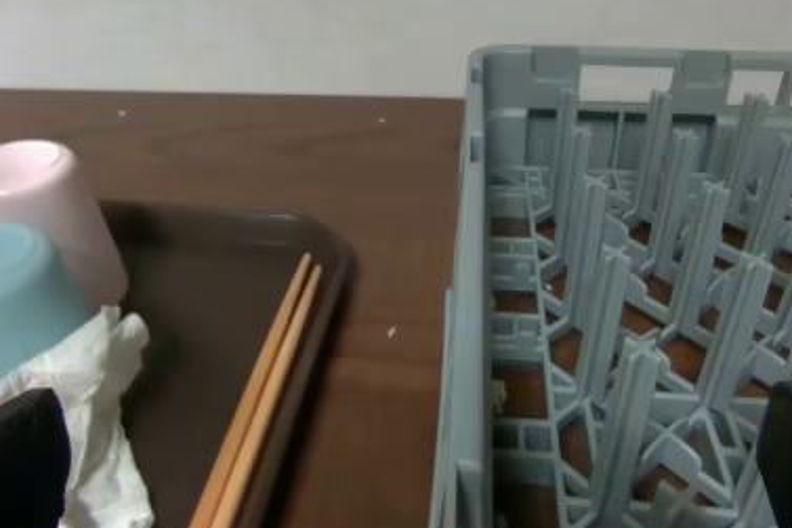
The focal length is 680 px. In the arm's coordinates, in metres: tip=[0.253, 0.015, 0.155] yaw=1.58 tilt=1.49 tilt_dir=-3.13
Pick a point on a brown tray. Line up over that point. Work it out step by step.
Brown tray: pixel (213, 259)
Going straight down, the gripper lands: below the picture
Gap right in the picture ~ -0.125 m
Gap up in the picture ~ 0.266 m
Picture right, in the arm's axes = (cos(yaw), sin(yaw)) = (cos(1.58), sin(1.58)) = (-0.009, 1.000)
Picture up, in the arm's axes = (-sin(yaw), cos(yaw)) = (-1.000, -0.009)
Move = gap right * picture right + gap up * picture up = -0.125 * (-0.009, 1.000) + 0.266 * (-1.000, -0.009) = (-0.265, -0.127) m
New position = tip + move = (0.253, 0.015) + (-0.265, -0.127) = (-0.012, -0.112) m
Length of the move = sqrt((-0.265)**2 + (-0.127)**2) = 0.294 m
Lined up already (within 0.02 m)? 0.294 >= 0.02, so no
